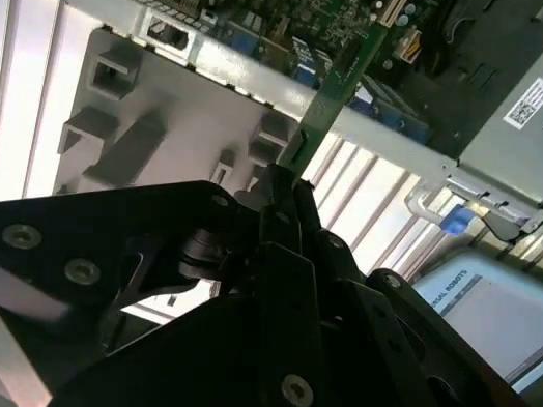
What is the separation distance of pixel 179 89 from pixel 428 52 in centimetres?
21.3

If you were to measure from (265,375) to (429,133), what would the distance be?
243 millimetres

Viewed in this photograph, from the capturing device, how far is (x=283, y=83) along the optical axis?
21.4cm

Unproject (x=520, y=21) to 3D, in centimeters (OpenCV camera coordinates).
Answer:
(14.3, -10.5, 24.0)

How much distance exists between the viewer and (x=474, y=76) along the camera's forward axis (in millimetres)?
260

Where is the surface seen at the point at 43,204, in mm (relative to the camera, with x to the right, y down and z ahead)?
(-46, 0, 81)

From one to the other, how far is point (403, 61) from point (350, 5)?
63mm

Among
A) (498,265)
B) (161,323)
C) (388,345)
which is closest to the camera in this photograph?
(388,345)

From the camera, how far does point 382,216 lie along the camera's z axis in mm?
452

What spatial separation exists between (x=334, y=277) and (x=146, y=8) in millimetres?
162

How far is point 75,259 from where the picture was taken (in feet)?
0.242

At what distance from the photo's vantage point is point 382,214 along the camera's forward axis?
0.451m

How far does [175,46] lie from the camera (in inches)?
8.13

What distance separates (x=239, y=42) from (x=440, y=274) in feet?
1.121

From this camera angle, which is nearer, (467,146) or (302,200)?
(302,200)

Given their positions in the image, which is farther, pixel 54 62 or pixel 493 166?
pixel 54 62

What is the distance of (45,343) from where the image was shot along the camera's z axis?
0.068 meters

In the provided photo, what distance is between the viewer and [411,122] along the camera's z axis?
0.267 m

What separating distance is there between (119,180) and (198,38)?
12.8cm

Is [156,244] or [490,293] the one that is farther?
[490,293]

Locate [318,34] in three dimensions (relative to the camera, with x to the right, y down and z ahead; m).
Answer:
(0.039, -0.140, 0.344)

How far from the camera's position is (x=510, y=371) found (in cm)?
56.8

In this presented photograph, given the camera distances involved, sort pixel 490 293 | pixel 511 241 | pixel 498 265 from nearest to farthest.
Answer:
pixel 511 241 < pixel 498 265 < pixel 490 293
